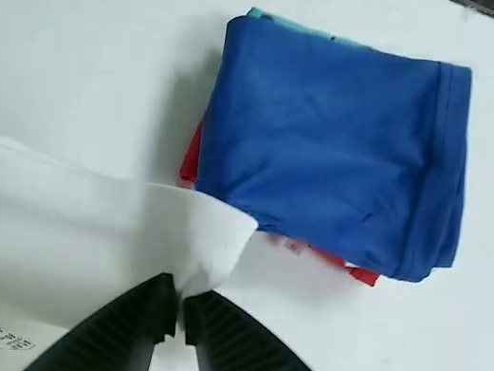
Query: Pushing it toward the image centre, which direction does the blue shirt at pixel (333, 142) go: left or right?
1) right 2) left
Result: 2)
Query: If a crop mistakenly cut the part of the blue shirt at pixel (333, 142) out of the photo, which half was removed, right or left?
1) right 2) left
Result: 1)
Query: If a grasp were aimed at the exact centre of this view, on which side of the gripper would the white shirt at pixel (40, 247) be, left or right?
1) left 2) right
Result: 1)
